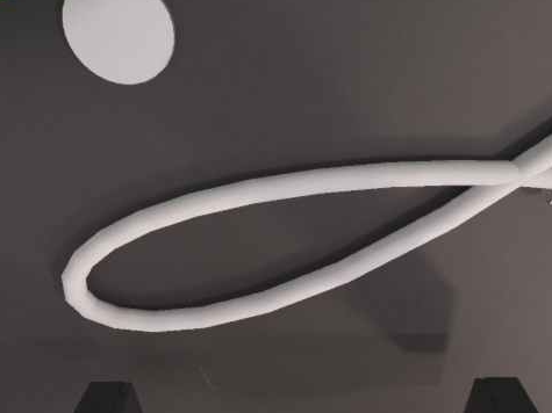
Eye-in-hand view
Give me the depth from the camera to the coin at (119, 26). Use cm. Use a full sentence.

In this image, the depth of the coin at (119, 26) is roughly 8.5 centimetres.

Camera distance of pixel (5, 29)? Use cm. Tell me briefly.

The distance between the lens and pixel (5, 29) is 8.9 centimetres.

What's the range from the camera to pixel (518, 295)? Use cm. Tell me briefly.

Looking through the camera, pixel (518, 295) is about 12.1 centimetres away.

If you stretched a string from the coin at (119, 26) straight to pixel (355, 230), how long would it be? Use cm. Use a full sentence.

The distance separating the coin at (119, 26) and pixel (355, 230) is roughly 6.9 centimetres.

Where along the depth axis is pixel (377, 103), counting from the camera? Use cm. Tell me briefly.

Pixel (377, 103) lies at roughly 9.4 centimetres from the camera.

